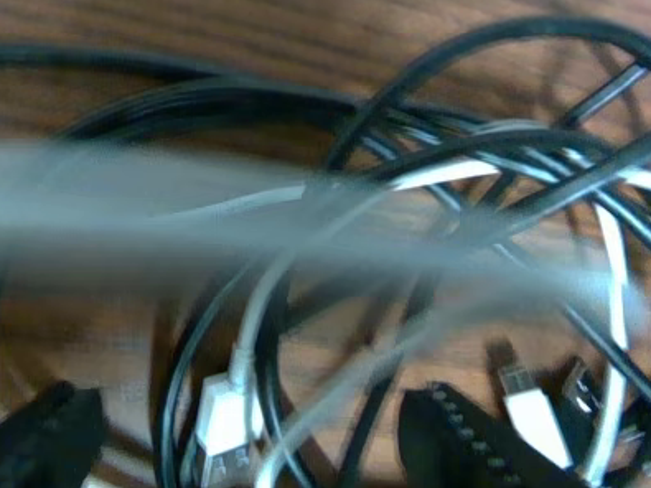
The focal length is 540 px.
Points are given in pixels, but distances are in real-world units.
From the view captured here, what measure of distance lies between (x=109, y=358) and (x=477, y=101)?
4.31 inches

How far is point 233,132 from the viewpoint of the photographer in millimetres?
117

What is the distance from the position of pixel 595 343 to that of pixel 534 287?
2.2 centimetres

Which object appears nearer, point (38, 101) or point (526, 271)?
point (38, 101)

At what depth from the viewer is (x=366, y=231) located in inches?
5.20

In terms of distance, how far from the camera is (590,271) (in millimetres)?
161

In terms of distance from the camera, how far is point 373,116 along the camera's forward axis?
0.13 meters

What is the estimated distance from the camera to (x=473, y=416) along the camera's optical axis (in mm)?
80

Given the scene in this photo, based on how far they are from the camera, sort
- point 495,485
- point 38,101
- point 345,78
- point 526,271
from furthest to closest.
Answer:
point 526,271, point 345,78, point 38,101, point 495,485

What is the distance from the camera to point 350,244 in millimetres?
130

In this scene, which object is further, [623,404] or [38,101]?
[623,404]

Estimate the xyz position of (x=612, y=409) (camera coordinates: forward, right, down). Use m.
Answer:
(0.153, 0.074, 0.043)

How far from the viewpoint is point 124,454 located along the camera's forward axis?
0.11 meters

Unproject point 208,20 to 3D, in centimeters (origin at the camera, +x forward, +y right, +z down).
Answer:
(11.3, -2.6, -4.9)

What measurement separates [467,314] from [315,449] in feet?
0.17

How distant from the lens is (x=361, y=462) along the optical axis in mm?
136

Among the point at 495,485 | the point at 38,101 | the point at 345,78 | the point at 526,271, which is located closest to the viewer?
the point at 495,485

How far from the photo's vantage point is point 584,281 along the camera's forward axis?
16.0cm

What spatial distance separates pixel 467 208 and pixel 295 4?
6.4cm

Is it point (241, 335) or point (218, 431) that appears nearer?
point (218, 431)

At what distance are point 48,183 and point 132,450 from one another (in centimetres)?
6.0

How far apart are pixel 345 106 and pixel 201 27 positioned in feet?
0.12

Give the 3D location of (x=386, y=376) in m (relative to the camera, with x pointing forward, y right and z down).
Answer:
(0.137, 0.014, 0.033)
